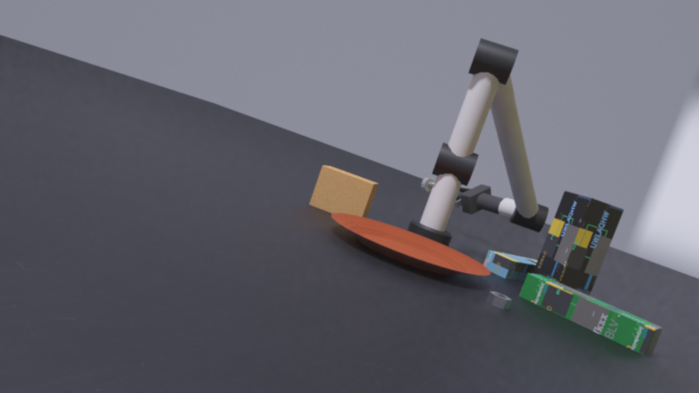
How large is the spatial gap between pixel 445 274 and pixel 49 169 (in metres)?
0.52

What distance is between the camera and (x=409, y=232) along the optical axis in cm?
99.5

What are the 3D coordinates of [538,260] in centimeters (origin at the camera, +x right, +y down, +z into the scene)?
(33.8, 11.5, 102.5)

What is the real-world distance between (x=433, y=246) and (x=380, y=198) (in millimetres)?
760

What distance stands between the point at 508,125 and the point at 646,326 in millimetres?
461

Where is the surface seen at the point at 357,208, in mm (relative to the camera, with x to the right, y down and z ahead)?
(15, 22, 1032)

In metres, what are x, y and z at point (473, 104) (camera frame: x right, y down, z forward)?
(0.216, -0.160, 1.002)

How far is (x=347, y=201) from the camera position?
3.398 feet

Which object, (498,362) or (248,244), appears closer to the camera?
(498,362)

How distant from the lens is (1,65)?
1.75 m

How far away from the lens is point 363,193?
1029mm

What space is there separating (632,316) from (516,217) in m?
0.53

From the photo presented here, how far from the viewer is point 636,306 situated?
1244 millimetres

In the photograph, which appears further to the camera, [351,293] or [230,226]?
[230,226]

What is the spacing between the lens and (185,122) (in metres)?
2.02

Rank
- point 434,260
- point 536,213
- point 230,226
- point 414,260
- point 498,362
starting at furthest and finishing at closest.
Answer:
point 536,213
point 434,260
point 414,260
point 230,226
point 498,362

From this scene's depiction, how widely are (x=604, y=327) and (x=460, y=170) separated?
0.36 m

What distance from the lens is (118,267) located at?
0.41m

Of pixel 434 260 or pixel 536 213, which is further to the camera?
pixel 536 213

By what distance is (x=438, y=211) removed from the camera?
103.8 centimetres

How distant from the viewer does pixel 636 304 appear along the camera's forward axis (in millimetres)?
1288

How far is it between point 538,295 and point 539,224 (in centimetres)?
48.1

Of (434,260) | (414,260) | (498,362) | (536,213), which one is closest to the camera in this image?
(498,362)
